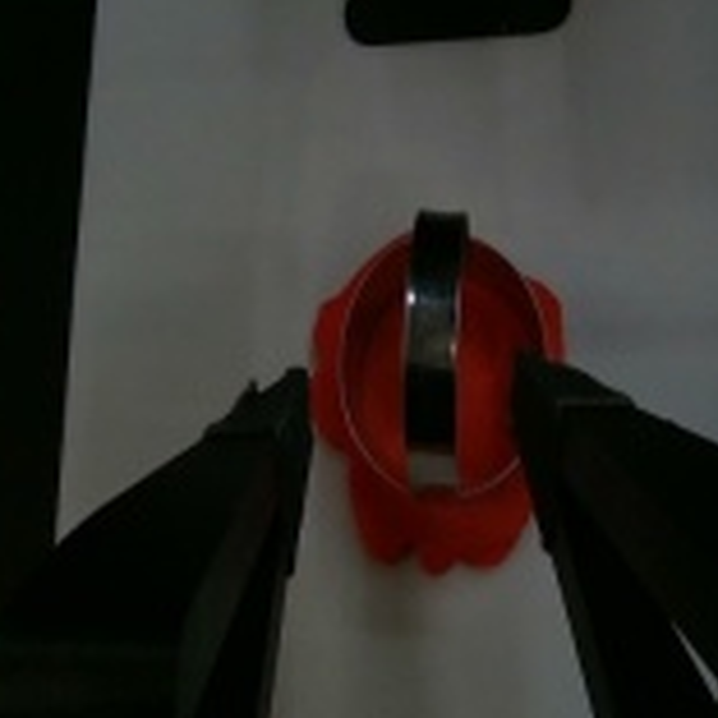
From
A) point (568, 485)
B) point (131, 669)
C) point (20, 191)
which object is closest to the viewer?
point (131, 669)

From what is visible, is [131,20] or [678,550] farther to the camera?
[131,20]

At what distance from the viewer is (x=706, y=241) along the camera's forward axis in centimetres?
24.0

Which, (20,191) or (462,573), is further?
(20,191)

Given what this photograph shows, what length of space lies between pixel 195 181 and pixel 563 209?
5.37 inches

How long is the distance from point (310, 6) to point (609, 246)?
13.4cm

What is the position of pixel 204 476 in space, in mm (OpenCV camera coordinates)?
(-21, 12, 100)

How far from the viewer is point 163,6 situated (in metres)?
0.290

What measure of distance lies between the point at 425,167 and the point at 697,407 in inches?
4.33

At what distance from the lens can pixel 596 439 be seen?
0.103m

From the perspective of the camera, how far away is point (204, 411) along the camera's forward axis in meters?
0.256

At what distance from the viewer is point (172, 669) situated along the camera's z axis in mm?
72

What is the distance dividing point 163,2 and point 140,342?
0.108 m

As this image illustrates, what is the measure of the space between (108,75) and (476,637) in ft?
0.702

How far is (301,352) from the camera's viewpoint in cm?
25.4

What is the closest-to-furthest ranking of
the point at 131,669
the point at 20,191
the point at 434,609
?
the point at 131,669, the point at 434,609, the point at 20,191

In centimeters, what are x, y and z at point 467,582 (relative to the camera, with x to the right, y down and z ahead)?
(3.4, 5.3, 23.2)

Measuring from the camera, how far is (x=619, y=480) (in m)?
0.095

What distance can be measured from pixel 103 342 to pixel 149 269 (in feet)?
0.086

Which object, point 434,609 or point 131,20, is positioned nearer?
point 434,609

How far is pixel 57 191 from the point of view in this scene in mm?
283

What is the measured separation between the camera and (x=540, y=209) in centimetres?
25.1

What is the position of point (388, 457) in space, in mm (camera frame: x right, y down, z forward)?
(10, 24, 232)
